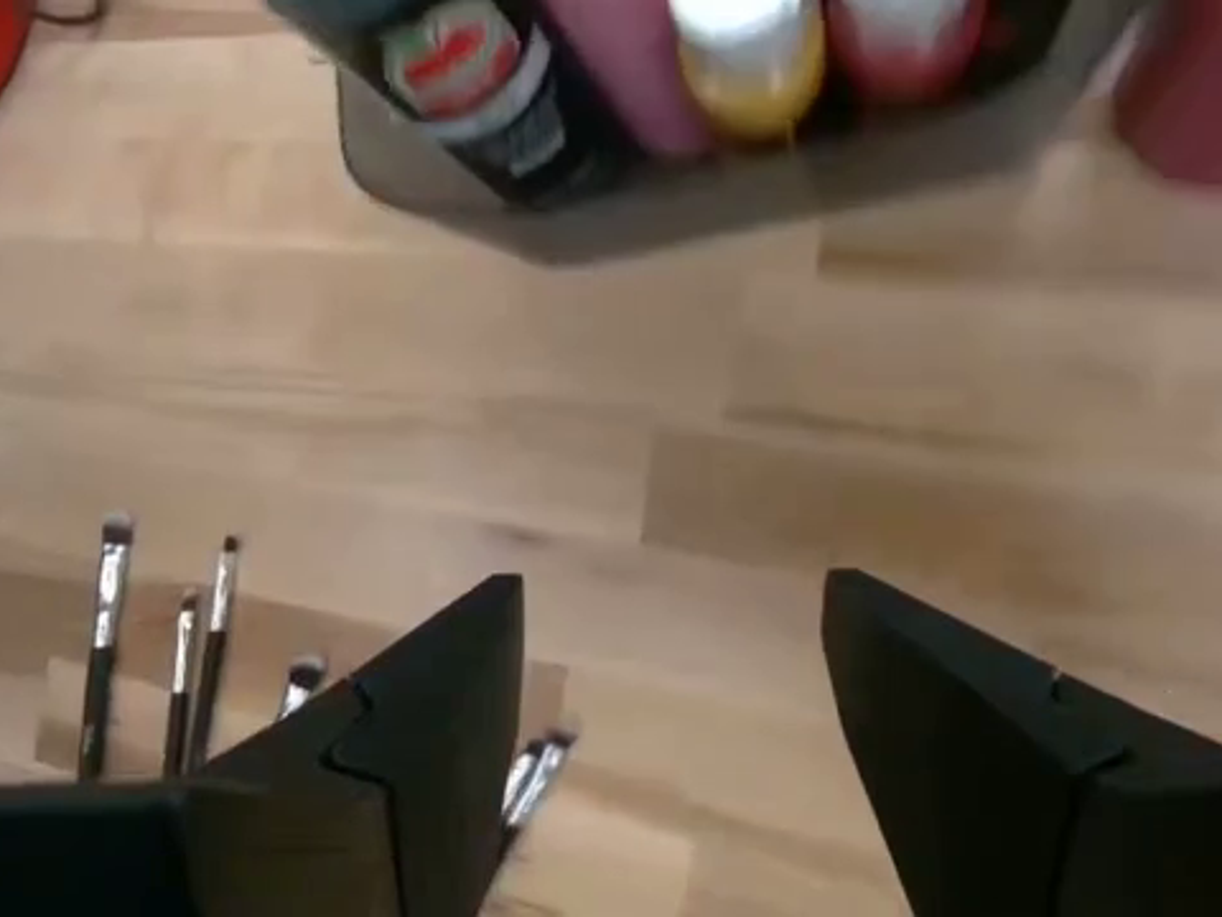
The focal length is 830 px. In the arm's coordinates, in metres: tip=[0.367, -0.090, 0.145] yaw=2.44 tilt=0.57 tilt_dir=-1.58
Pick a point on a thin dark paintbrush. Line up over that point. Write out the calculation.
Thin dark paintbrush: pixel (120, 531)
Going straight down, the gripper lands at: (836, 548)
Offset right in the image ≈ -0.284 m
Offset up in the image ≈ 0.003 m
Image right, in the arm's axes = (cos(yaw), sin(yaw)) = (cos(2.44), sin(2.44)) = (-0.764, 0.645)
Image up, in the arm's axes = (-sin(yaw), cos(yaw)) = (-0.645, -0.764)
Move = offset right × image right + offset up × image up = -0.284 × (-0.764, 0.645) + 0.003 × (-0.645, -0.764) = (0.215, -0.185) m
Goal = tip + move = (0.367, -0.090) + (0.215, -0.185) = (0.582, -0.275) m
Distance to move = √(0.215² + (-0.185)²) = 0.284 m
Lined up before moving (within 0.02 m)? 0.284 ≥ 0.02, so no
